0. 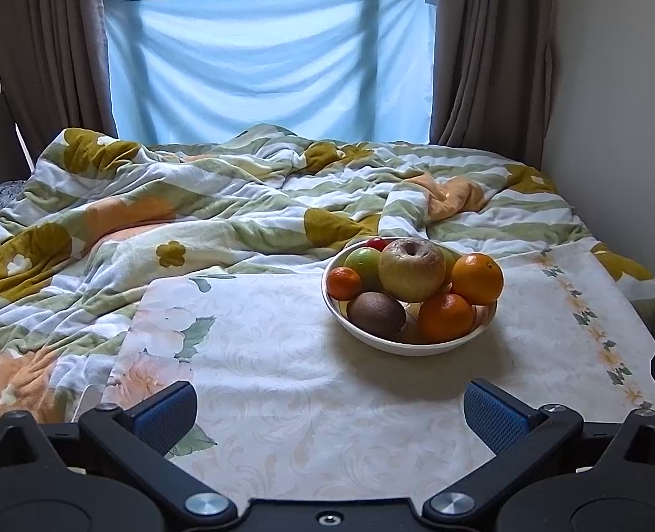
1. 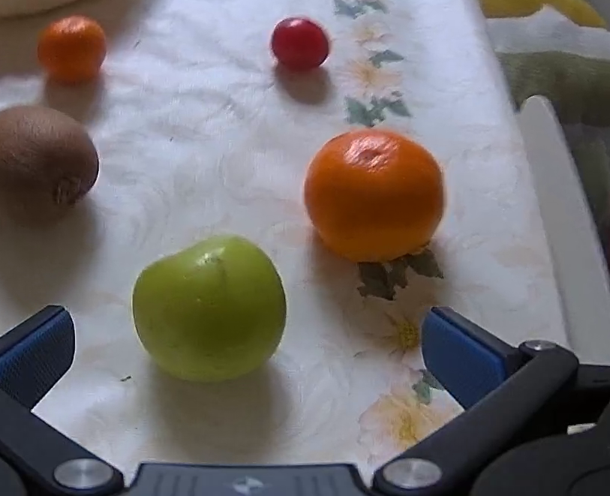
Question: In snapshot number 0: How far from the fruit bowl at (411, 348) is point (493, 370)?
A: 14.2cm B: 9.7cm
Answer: B

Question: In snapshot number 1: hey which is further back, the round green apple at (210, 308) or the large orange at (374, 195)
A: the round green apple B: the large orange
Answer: B

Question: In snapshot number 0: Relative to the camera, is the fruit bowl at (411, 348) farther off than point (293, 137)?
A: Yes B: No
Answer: B

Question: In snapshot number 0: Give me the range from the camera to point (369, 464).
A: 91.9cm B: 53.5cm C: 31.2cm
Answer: C

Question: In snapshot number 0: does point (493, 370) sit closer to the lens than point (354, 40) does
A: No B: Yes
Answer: B

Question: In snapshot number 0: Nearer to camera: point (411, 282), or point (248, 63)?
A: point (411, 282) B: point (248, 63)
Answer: A

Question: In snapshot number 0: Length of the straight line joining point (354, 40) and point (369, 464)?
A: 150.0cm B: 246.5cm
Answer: A

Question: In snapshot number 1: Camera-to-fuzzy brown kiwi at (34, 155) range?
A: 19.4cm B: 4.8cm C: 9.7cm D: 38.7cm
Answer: A

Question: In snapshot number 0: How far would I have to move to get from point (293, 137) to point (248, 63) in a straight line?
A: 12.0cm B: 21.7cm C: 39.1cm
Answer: C

